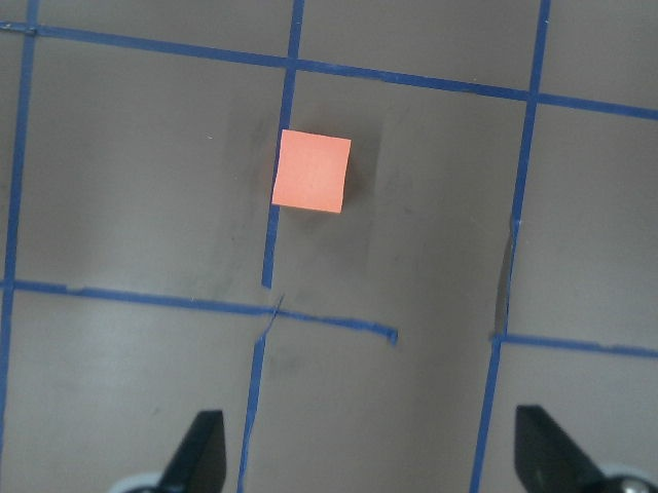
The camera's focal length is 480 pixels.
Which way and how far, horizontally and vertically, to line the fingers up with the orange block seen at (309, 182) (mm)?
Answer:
Left: 31 mm / up: 84 mm
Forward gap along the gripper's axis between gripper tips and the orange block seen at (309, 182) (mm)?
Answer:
About 254 mm
